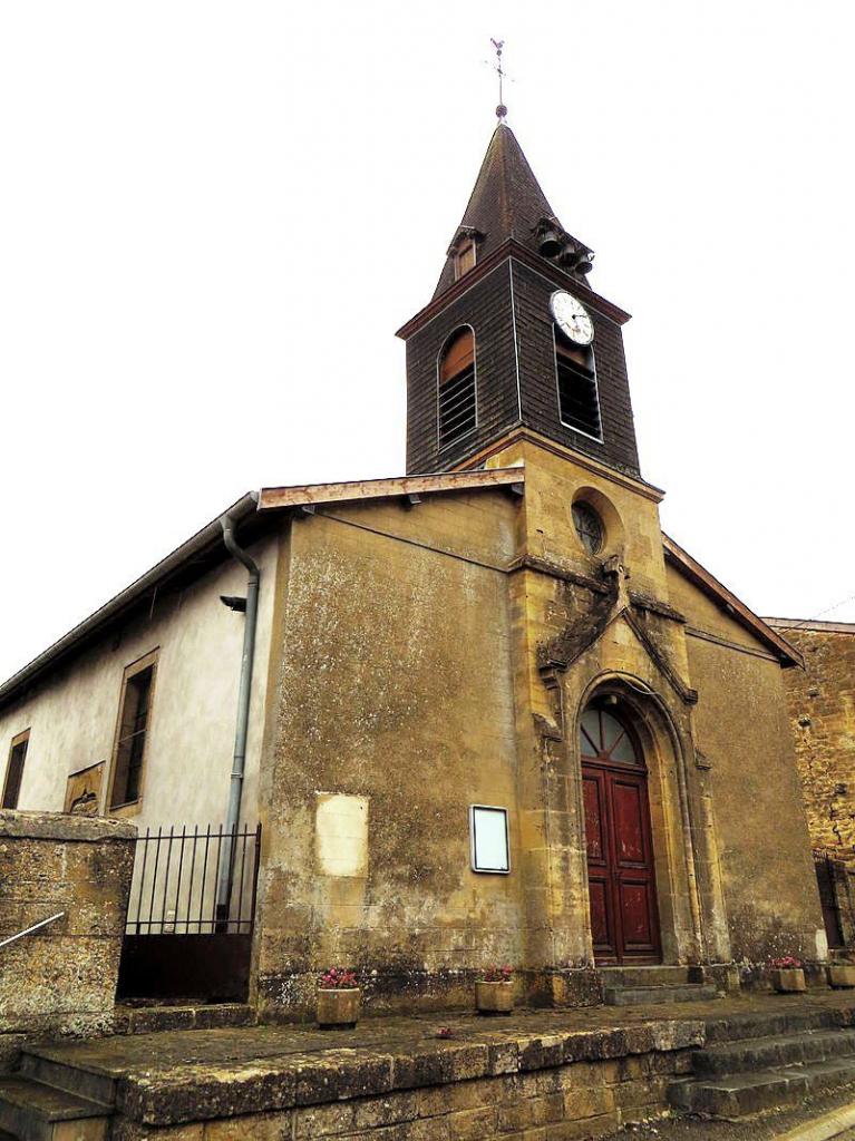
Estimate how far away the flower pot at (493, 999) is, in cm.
795.7
